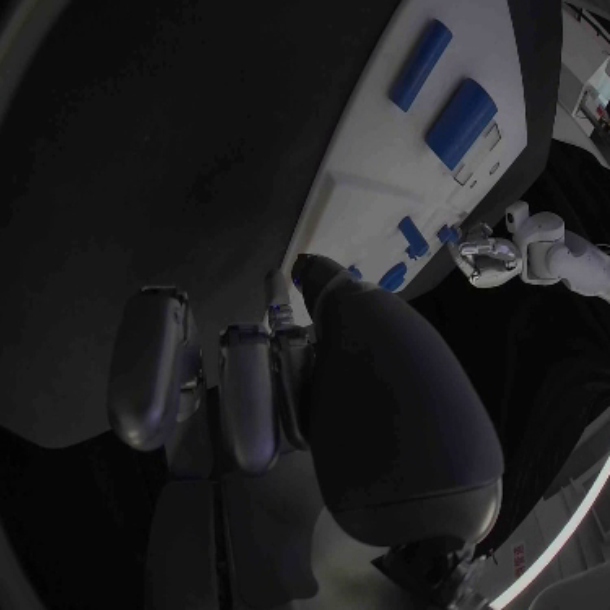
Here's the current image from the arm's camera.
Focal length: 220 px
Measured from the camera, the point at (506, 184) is 12 in away.
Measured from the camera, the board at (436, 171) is 7 in away.
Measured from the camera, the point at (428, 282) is 24 in away.
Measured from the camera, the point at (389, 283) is 14 in away.
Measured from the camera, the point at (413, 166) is 6 in away.
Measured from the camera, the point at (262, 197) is 5 in away.
